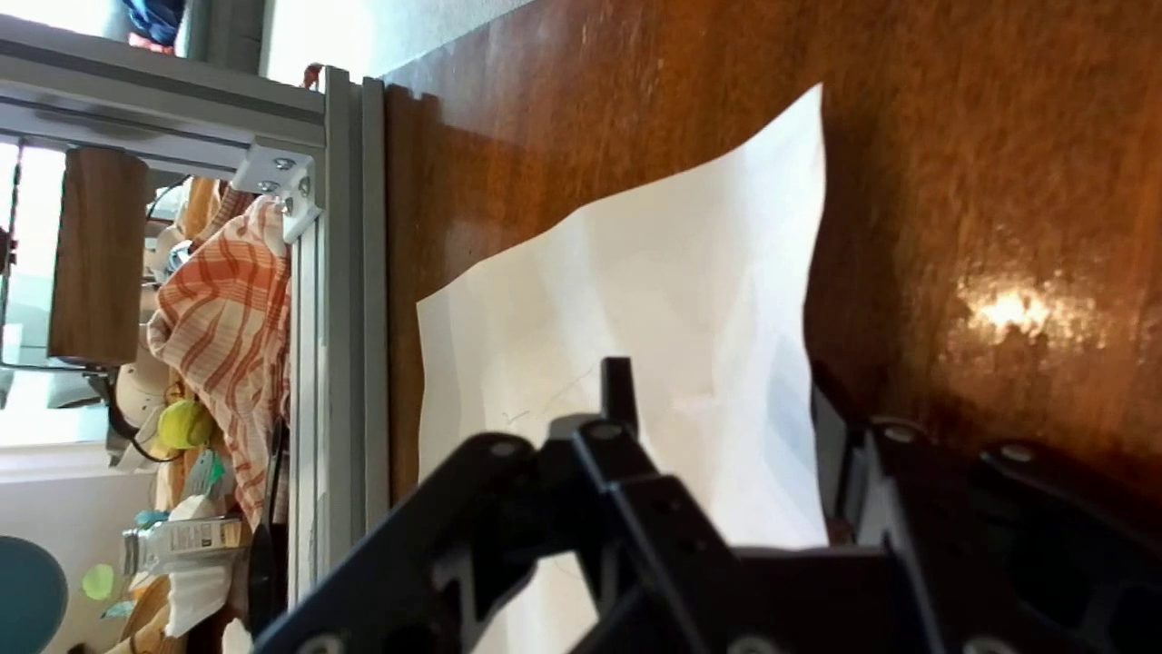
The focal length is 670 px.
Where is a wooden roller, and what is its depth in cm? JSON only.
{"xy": [103, 201], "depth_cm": 36.2}
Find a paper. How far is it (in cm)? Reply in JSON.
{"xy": [659, 282], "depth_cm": 22.8}
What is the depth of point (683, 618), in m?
0.073
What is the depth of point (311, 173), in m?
0.426
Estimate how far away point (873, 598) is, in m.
0.088
